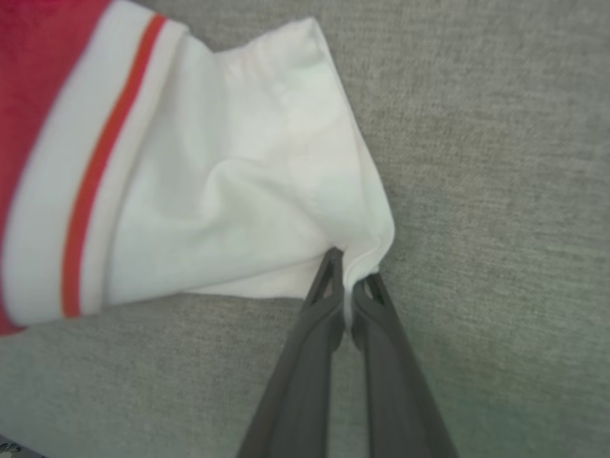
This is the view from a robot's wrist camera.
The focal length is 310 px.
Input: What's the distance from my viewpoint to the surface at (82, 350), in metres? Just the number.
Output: 0.135
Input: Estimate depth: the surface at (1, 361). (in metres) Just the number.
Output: 0.157
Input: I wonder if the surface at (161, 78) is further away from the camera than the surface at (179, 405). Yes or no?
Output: No
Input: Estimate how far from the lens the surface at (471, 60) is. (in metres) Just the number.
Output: 0.074
